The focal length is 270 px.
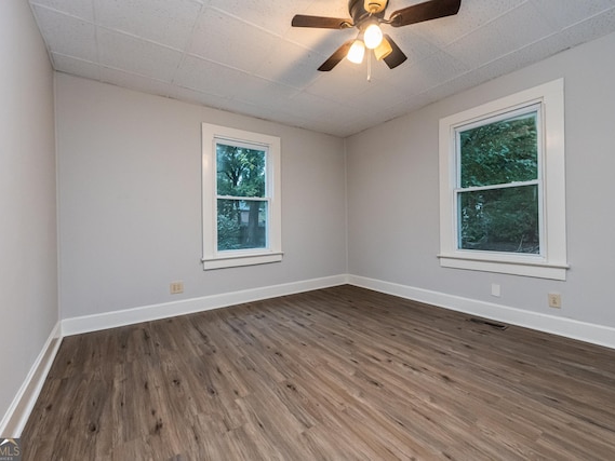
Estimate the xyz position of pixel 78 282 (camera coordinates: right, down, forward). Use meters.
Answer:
(-2.21, 0.50, 2.50)

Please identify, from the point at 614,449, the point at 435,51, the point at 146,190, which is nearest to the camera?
the point at 614,449

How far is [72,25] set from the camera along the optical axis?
192 cm

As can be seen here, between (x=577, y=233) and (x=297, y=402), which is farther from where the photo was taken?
(x=577, y=233)

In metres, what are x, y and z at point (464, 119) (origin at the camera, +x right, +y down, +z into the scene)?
(1.75, -1.25, 3.08)

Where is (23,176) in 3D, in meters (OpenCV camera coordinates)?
(-1.69, -0.32, 1.53)

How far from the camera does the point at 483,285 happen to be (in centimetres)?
296

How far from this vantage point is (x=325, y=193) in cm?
439

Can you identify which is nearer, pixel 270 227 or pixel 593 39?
pixel 593 39

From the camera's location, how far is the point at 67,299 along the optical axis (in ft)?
8.05

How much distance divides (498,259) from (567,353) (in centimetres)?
95

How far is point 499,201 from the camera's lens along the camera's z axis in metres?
2.91

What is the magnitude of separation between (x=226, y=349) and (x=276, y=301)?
4.57 feet

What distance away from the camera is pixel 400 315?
3.02m

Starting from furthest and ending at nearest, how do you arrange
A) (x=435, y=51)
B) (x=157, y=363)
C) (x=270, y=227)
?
(x=270, y=227) > (x=435, y=51) > (x=157, y=363)

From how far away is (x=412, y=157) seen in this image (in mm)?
3610

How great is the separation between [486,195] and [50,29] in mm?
4183

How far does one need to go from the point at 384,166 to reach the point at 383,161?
85 mm

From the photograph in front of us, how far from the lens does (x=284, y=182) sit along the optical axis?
3936 millimetres

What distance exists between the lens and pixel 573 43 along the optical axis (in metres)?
2.32

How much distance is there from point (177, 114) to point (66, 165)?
121 cm

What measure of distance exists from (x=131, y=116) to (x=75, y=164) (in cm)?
74
